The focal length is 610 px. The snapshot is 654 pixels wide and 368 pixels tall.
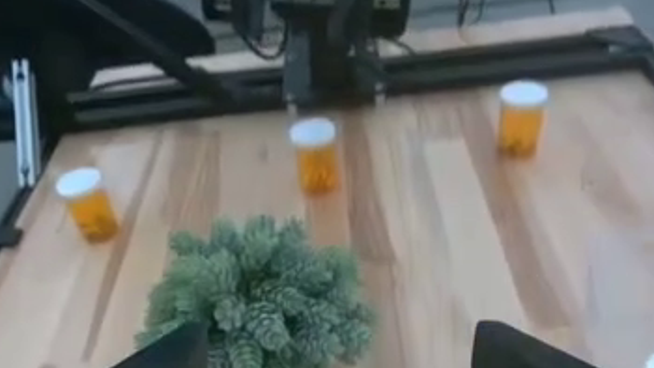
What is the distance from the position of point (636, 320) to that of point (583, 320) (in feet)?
0.124

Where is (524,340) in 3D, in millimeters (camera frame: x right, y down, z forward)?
(31, 25, 96)

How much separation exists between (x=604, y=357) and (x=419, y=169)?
271 millimetres

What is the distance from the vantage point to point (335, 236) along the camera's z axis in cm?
57.9

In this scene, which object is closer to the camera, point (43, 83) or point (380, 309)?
point (380, 309)

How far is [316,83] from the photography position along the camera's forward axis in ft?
2.496

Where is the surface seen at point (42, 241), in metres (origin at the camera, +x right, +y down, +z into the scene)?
(-0.301, 0.061, 0.617)

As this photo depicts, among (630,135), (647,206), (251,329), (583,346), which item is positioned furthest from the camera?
(630,135)

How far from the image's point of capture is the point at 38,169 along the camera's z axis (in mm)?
723

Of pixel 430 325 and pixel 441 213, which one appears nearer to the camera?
pixel 430 325

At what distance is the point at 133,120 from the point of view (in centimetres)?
79.1

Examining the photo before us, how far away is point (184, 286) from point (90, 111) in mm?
515

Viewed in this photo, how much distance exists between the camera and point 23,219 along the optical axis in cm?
65.0

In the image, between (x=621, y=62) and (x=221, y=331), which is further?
(x=621, y=62)

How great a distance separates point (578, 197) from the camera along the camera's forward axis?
23.46 inches

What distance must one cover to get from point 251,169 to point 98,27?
0.831 feet

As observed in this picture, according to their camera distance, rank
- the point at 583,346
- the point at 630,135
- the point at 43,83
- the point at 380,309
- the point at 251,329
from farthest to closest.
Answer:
1. the point at 43,83
2. the point at 630,135
3. the point at 380,309
4. the point at 583,346
5. the point at 251,329

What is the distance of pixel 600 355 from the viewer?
450 mm

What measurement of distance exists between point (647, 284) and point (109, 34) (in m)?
0.620

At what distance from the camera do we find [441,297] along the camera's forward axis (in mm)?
507

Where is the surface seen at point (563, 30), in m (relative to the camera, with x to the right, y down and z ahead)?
(0.313, -0.202, 0.853)

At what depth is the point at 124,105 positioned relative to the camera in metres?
0.806

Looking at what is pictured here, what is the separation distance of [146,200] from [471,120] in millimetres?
380
